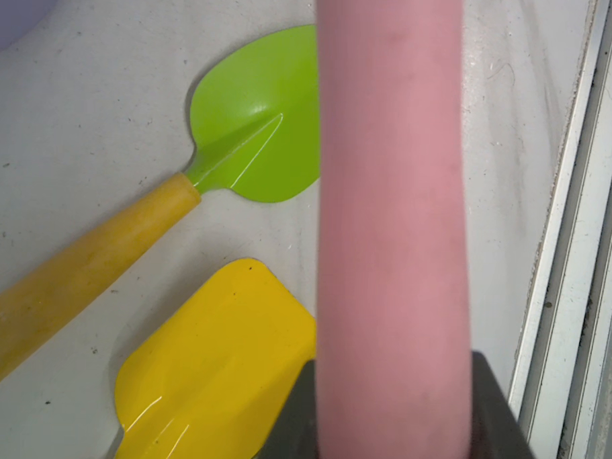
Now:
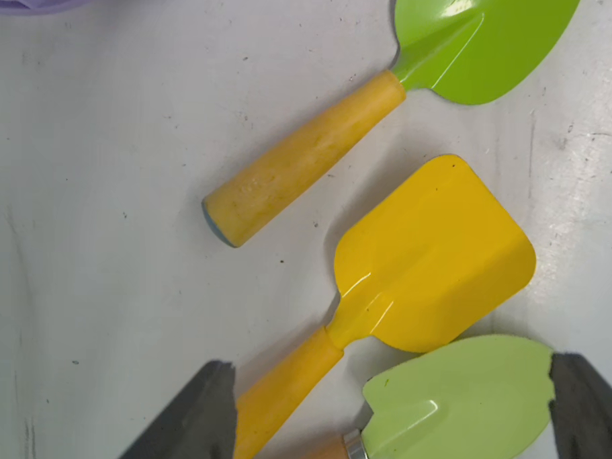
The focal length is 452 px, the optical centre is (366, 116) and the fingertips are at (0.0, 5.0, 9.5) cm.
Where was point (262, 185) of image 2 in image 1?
[12, 319]
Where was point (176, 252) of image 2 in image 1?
out of view
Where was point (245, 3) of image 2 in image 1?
[11, 103]
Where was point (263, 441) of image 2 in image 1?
out of view
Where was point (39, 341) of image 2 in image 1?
out of view
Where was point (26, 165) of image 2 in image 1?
out of view
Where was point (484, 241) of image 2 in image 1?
[285, 341]
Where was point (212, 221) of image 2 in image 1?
out of view
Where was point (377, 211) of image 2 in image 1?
[166, 327]
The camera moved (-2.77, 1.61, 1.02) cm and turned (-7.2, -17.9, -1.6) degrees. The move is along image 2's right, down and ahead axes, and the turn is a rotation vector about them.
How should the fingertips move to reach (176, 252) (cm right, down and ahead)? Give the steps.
Match in image 1: out of view, so can't triangulate
Estimated depth ≈ 22.6 cm
Right of the camera ≈ -9.5 cm
Down from the camera ≈ 6.4 cm
From the fingertips = (right, down, depth) - fingertips = (-9.5, 6.4, 22.6) - (0.0, 5.0, 9.5) = (-9.5, 1.4, 13.1) cm
Between the fingers? no
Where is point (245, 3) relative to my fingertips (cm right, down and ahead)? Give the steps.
Match in image 1: (11, 103)
Lens distortion: small
With the camera's turn undone = (11, 103) rotated by (7.2, 17.9, 1.6) degrees = (198, 45)
Shift in x = 198 - 245 = -47 px
Pixels from centre = 198 - 366 = -168 px
Depth = (focal length × move right - pixels from centre × move ahead) / shift = (452 × (-2.77) - (-168) × 1.02) / (-47) = (-1252.04 - (-171.36)) / (-47) = -1080.68 / (-47) = 23.0 cm
Right of the camera ≈ -6.2 cm
Down from the camera ≈ -5.4 cm
From the fingertips = (right, down, depth) - fingertips = (-6.2, -5.4, 23.0) - (0.0, 5.0, 9.5) = (-6.2, -10.4, 13.5) cm
Between the fingers? no
